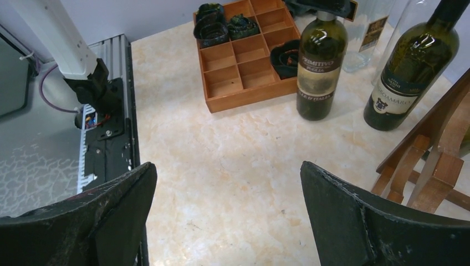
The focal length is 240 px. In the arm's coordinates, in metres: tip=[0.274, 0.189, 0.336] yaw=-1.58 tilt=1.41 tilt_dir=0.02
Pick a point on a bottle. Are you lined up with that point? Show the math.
Bottle: at (426, 46)
Where the gripper would land, going straight down: (257, 238)
Gap right in the image ≈ 0.249 m
Gap up in the image ≈ 0.206 m
Image right, in the arm's axes = (cos(yaw), sin(yaw)) = (cos(-1.58), sin(-1.58)) = (-0.009, -1.000)
Image up, in the arm's axes = (-sin(yaw), cos(yaw)) = (1.000, -0.009)
Move = gap right × image right + gap up × image up = 0.249 × (-0.009, -1.000) + 0.206 × (1.000, -0.009) = (0.204, -0.251) m
New position = tip + move = (0.274, 0.189) + (0.204, -0.251) = (0.478, -0.062) m
Distance to move = √(0.204² + (-0.251)²) = 0.323 m
Lined up (within 0.02 m)? 0.323 ≥ 0.02, so no
